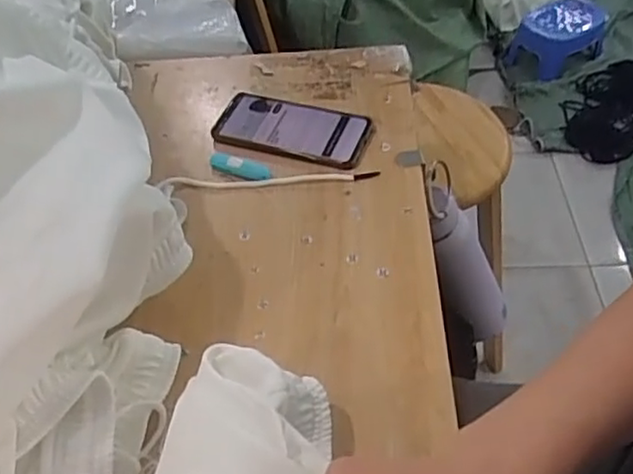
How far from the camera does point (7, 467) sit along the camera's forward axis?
1.335 ft

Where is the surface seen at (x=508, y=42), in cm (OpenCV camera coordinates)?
(56.2, -57.3, 193.9)

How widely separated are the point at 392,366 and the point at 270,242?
166 mm

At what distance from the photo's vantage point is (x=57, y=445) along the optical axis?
1.463 ft

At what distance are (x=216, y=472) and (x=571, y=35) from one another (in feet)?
5.967

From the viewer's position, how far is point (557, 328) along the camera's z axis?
1.372 meters

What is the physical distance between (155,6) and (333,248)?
0.493 meters

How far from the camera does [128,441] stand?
479mm

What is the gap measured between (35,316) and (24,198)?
0.255ft

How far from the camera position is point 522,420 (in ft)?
1.068

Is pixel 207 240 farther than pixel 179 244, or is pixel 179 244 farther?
pixel 207 240

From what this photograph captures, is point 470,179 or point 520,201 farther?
point 520,201

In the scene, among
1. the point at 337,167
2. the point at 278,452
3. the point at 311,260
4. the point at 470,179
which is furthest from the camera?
the point at 470,179

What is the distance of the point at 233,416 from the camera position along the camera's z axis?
415mm

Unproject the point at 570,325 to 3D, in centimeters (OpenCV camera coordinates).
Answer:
(51.8, 17.9, 137.0)

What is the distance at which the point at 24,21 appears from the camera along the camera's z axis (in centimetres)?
51.6

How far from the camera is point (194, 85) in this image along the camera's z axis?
767mm

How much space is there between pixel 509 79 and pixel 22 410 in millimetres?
1731

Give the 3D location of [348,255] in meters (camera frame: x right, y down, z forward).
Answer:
(0.028, 0.016, 0.600)

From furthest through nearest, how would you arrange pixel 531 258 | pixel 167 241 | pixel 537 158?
pixel 537 158 → pixel 531 258 → pixel 167 241

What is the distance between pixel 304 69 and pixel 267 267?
0.296m

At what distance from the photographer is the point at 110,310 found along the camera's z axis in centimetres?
49.0

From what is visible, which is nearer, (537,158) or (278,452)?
(278,452)
